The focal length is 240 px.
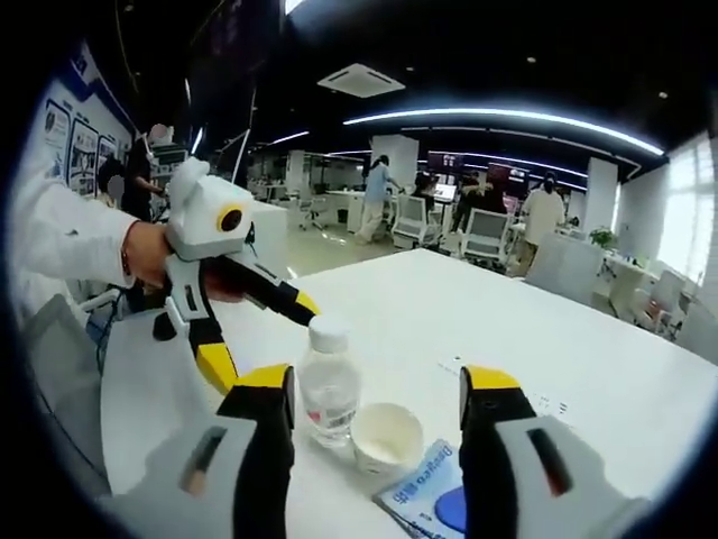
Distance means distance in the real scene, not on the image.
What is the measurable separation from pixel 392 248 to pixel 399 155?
112.68 inches

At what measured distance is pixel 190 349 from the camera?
12.21 inches

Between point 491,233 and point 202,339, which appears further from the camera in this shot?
point 491,233

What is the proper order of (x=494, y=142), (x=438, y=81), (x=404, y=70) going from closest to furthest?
(x=404, y=70), (x=438, y=81), (x=494, y=142)

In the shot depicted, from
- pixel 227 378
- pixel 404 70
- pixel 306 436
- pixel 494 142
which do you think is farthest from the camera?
pixel 494 142

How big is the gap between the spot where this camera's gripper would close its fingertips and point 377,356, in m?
0.28

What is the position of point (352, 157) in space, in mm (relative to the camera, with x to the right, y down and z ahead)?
(-467, -2538, 5387)

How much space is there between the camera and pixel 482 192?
2.50m

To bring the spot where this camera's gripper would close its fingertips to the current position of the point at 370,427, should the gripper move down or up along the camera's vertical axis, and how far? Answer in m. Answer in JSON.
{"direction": "down", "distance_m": 0.105}

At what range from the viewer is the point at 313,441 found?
216mm

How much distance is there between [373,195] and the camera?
3.56 m

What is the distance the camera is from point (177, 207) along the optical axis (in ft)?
0.46

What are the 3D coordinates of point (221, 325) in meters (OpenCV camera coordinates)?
(-0.307, 0.130, 0.399)

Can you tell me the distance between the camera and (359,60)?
6.572 ft

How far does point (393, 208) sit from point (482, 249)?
65.87 inches

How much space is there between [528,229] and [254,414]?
2731 mm

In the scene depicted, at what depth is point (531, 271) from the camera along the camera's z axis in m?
1.21

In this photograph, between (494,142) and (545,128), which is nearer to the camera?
(545,128)

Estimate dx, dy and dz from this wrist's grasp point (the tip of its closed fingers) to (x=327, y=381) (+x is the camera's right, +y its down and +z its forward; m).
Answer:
(-0.048, 0.042, 0.044)

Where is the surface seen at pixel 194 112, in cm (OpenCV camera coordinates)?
(-309.6, -259.5, 260.5)

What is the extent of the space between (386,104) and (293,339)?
4.69 meters

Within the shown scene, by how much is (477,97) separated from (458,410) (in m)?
3.99

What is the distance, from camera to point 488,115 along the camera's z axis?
3510mm

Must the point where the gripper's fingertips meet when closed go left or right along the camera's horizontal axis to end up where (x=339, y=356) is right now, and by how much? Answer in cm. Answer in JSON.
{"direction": "left", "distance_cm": 3.7}

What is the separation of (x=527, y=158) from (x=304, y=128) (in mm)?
5327

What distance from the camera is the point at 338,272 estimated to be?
2.387 feet

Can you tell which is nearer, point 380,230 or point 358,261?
point 358,261
